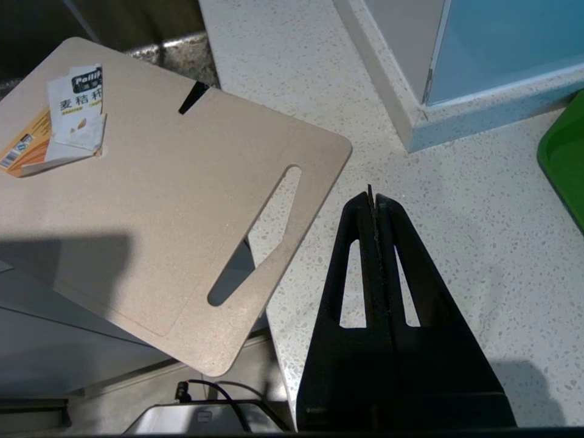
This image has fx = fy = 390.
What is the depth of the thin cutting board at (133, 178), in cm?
38.8
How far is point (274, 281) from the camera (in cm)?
32.9
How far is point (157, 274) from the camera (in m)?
0.336
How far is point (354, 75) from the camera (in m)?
0.423
